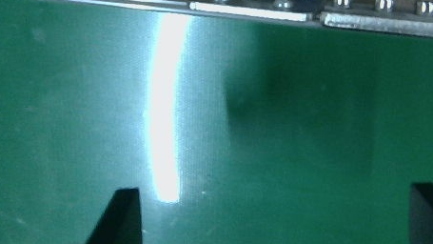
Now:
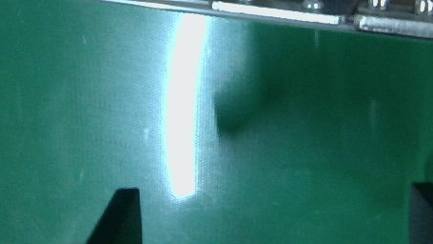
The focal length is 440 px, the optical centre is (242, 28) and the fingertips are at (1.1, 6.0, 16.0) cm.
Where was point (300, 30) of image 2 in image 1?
[272, 28]
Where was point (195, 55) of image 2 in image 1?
[176, 53]
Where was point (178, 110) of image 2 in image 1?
[162, 108]
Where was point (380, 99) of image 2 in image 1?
[352, 92]
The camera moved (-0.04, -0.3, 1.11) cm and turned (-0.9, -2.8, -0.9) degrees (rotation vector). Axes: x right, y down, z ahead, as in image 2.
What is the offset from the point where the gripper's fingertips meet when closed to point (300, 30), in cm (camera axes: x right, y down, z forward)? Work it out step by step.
Same point in image 1: (272, 28)
Lens distortion: small
Corrected for the turn = (272, 28) rotated by (0.9, 2.8, 0.9) degrees = (294, 22)
Shift in y = 22 − 30 = -8 px, too small to triangulate
Depth by eye ≈ 14.8 cm
Right of the camera = (x − centre x) × depth ÷ focal length = (300 − 242) × 14.8 ÷ 440 = 2.0 cm
Down from the camera = (y − centre y) × depth ÷ focal length = (30 − 28) × 14.8 ÷ 440 = 0.1 cm
Offset = (right, down, depth) − fingertips = (2.0, 0.1, 14.8) − (1.1, 6.0, 16.0) = (0.9, -5.9, -1.2) cm
Would closing now pinch that exact spot? no
